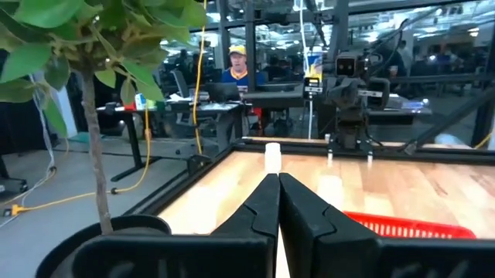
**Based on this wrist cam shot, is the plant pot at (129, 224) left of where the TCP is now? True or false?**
True

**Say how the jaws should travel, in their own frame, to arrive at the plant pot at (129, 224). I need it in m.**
Left by 0.155 m / down by 0.141 m / forward by 0.150 m

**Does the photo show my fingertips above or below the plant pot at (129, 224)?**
Above

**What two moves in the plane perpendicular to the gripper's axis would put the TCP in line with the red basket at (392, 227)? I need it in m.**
Right by 0.182 m / down by 0.169 m

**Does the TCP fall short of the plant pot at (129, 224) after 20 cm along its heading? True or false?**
False

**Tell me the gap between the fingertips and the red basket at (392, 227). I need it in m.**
0.307 m

